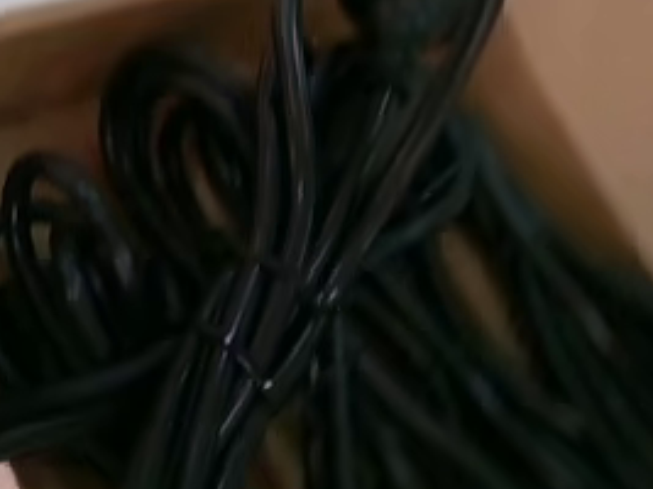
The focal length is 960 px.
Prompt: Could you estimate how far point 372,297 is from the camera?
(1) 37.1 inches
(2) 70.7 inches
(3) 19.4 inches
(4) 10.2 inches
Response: 4

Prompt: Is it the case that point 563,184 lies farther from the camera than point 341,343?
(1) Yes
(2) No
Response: 1

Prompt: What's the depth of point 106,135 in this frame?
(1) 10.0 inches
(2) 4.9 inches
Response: 1

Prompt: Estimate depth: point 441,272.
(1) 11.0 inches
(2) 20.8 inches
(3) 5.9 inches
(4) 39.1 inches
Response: 1

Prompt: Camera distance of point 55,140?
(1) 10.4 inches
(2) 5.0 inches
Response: 1

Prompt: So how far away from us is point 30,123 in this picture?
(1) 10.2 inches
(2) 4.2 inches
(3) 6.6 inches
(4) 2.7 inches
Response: 1

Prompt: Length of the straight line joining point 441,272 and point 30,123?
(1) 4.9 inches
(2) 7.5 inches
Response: 1

